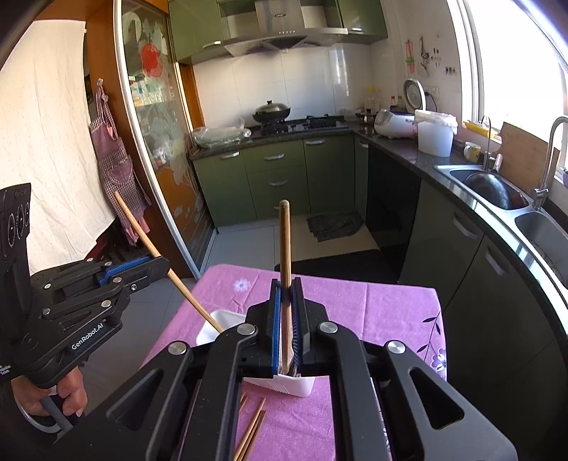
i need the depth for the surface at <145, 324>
4.1 feet
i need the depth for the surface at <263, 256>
5.5 feet
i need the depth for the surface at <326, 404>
0.9 feet
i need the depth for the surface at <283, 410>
0.9 feet
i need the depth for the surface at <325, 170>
5.4 feet
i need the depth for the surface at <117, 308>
0.3 feet
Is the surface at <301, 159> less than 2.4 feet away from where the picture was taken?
no
